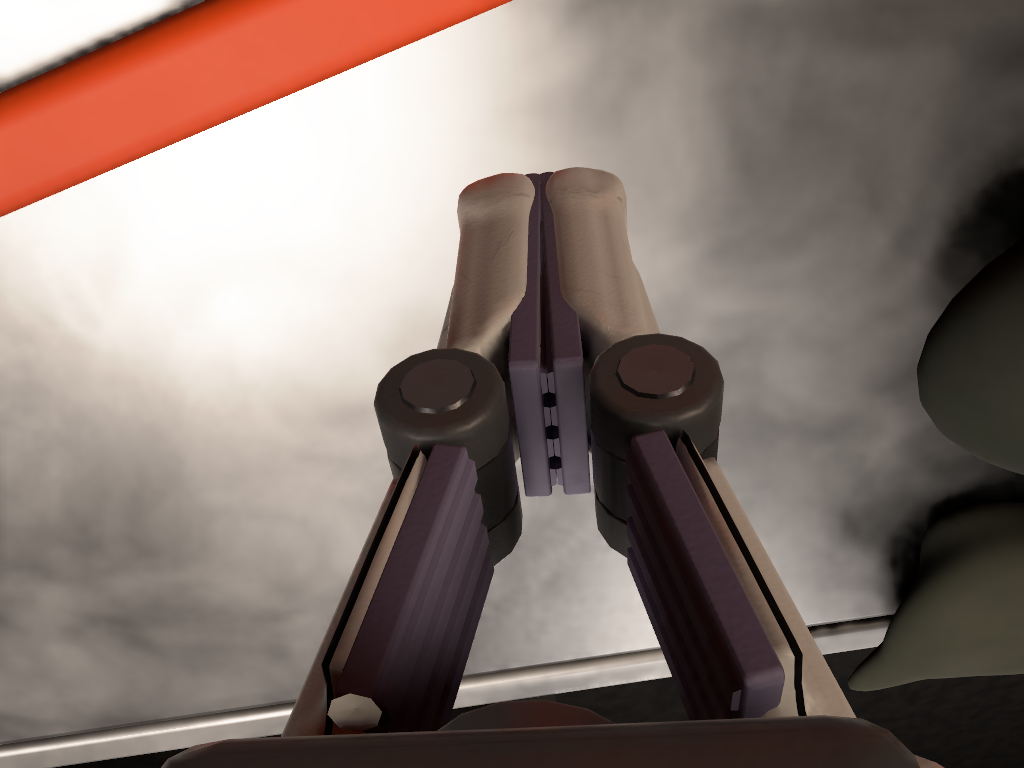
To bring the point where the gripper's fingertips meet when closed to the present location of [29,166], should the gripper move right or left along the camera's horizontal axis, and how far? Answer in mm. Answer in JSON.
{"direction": "left", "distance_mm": 103}

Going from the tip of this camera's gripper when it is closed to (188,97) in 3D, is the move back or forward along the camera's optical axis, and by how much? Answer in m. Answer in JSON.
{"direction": "forward", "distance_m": 0.042}

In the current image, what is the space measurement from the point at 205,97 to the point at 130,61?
0.014m

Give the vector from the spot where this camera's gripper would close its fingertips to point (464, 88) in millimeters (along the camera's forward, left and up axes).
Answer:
(60, 15, 49)

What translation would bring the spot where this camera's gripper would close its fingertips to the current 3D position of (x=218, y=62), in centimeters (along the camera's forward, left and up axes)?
(3.9, 6.1, 4.7)

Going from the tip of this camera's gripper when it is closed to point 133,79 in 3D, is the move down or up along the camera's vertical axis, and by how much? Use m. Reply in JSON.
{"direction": "up", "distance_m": 0.044}

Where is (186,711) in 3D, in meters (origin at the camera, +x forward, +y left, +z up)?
(0.349, 0.124, -0.125)

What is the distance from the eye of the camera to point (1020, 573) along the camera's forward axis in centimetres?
28.7

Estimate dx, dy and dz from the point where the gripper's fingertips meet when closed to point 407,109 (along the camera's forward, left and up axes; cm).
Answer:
(6.1, 2.8, 4.5)

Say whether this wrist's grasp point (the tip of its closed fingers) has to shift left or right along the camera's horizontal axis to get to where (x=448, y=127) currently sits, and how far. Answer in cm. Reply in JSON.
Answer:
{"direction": "left", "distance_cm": 1.9}

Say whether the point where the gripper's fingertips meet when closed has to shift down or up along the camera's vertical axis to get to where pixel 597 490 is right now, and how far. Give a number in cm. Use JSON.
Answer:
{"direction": "down", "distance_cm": 2.7}

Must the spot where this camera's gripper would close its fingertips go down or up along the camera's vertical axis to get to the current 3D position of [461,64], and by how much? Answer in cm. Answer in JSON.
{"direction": "up", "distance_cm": 5.3}

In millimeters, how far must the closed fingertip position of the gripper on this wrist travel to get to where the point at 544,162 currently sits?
82

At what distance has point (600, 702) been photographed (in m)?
2.092

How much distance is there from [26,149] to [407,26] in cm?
8.0

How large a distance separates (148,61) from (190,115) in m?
0.012

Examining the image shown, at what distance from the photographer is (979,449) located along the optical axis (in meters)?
0.224

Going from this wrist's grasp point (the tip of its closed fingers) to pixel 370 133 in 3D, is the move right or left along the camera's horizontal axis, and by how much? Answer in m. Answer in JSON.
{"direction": "left", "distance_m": 0.036}

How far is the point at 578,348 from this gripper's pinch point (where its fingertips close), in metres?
0.031

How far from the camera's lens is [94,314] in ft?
0.734
